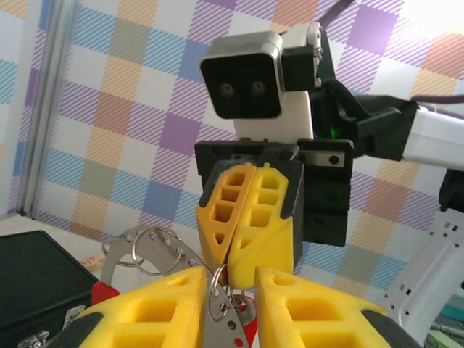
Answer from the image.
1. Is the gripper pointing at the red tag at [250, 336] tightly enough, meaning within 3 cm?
No
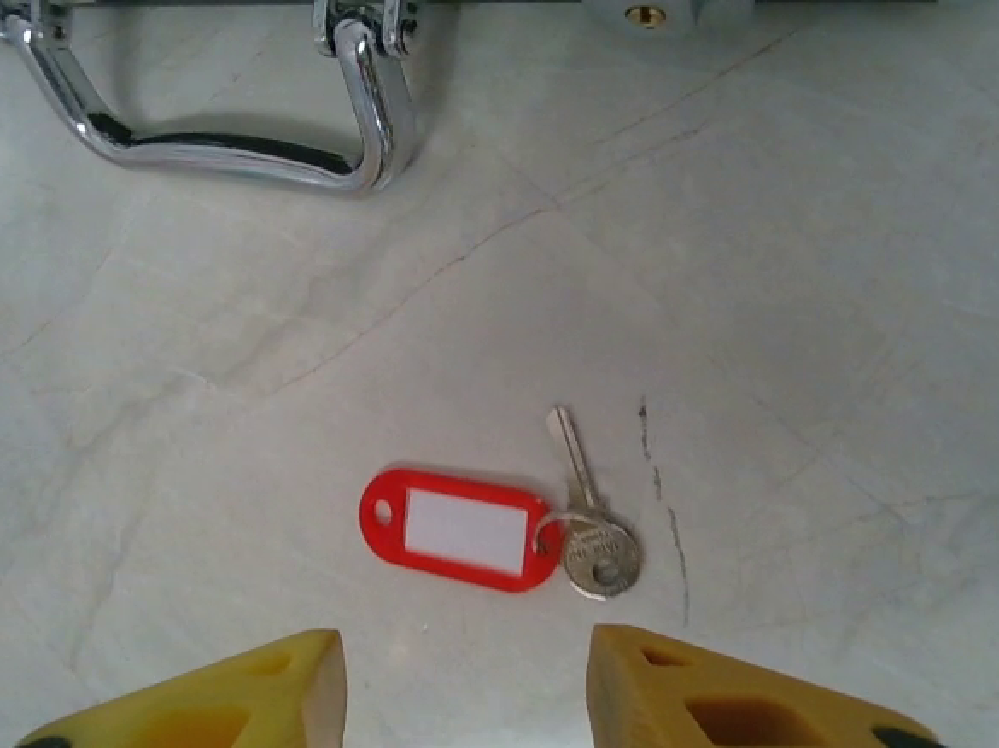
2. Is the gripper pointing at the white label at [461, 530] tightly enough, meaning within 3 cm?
Yes
